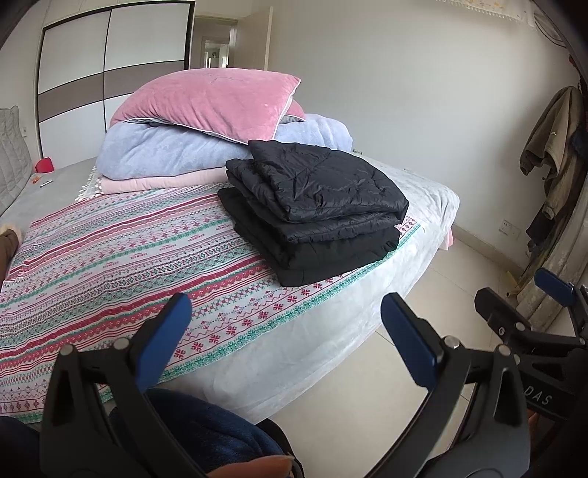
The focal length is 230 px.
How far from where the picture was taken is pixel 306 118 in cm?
78.2

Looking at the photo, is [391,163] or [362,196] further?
[391,163]

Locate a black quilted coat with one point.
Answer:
(312, 209)

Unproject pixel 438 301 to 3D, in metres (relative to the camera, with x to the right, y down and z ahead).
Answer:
(0.713, 0.318, 0.850)

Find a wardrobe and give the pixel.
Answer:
[110,73]

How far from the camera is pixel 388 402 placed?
21.24 inches

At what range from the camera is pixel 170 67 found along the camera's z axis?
1650 mm

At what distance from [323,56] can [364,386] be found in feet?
7.983

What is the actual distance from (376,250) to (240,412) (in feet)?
1.428

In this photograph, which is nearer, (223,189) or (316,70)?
(223,189)

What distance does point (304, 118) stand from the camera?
0.780 metres

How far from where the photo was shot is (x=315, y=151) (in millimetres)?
557

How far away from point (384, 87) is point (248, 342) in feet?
6.344

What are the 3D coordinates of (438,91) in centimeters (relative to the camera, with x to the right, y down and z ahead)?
(111.4, -103.2, 112.9)

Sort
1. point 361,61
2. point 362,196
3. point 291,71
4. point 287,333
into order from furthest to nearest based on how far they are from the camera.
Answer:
1. point 291,71
2. point 361,61
3. point 362,196
4. point 287,333

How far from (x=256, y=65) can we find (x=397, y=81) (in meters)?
1.729

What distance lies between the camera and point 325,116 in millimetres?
1938

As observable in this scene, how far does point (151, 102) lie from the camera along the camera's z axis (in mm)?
582

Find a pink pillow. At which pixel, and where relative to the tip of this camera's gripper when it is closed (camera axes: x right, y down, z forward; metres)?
[210, 102], offset (-0.251, -0.470, 0.507)

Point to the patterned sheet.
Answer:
(110, 257)

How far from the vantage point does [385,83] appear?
55.22 inches
